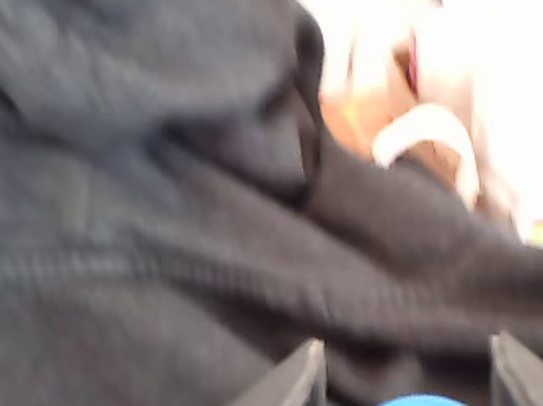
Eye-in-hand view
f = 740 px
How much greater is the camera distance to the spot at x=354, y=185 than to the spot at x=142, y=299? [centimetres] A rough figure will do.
6 cm
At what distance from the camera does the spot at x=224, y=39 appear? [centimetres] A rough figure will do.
35 cm
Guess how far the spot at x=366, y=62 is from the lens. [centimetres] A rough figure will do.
48 cm
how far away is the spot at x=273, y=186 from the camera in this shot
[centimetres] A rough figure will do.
37 cm
